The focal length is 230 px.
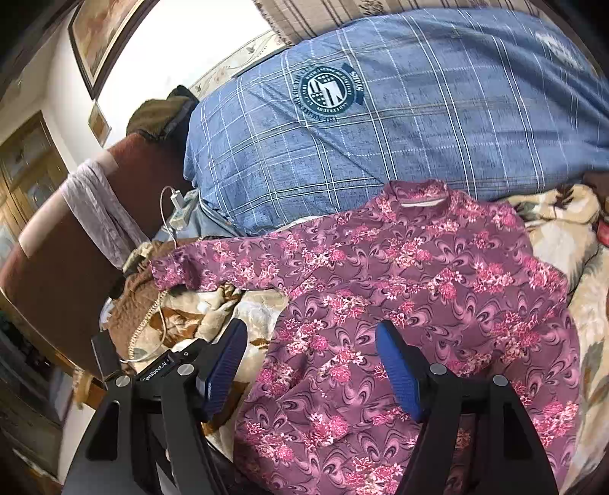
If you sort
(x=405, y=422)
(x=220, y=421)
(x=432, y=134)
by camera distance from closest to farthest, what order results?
1. (x=405, y=422)
2. (x=220, y=421)
3. (x=432, y=134)

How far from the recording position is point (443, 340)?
0.748 ft

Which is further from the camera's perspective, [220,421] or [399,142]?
[399,142]

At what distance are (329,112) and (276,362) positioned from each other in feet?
1.50

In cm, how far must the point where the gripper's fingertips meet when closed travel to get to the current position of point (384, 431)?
15.6

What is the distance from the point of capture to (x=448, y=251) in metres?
0.31

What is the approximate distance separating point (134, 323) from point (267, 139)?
0.52m

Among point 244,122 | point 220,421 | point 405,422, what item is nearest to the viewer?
point 405,422

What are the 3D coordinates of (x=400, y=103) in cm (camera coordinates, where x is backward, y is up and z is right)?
(-34.0, 29.3, 17.3)

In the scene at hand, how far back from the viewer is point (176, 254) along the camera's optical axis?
484 mm

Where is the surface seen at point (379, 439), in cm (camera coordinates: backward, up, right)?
(-17.0, -17.4, 6.9)

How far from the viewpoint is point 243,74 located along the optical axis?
1.517ft

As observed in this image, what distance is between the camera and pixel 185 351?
22.2 cm

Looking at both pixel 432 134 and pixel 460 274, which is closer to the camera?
pixel 460 274

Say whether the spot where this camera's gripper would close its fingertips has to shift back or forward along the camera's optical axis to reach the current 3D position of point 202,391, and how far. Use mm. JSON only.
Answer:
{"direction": "back", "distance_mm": 63}

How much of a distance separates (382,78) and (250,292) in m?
0.48

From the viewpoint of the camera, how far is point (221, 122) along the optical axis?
51.8 centimetres

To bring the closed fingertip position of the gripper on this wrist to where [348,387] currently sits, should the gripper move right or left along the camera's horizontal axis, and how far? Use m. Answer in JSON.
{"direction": "right", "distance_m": 0.041}

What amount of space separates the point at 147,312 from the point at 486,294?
620mm

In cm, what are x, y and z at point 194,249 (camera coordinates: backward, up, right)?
(-50.9, 2.8, -27.2)

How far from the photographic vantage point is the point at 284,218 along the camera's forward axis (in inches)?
21.96

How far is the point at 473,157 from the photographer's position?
1.037ft

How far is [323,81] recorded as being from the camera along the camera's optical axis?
37.7cm

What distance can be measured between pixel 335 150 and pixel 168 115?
0.66m

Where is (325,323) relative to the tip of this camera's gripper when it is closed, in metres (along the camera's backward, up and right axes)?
(-0.184, -0.050, 0.022)

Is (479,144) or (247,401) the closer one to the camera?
(247,401)

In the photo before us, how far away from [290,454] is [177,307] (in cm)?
38.1
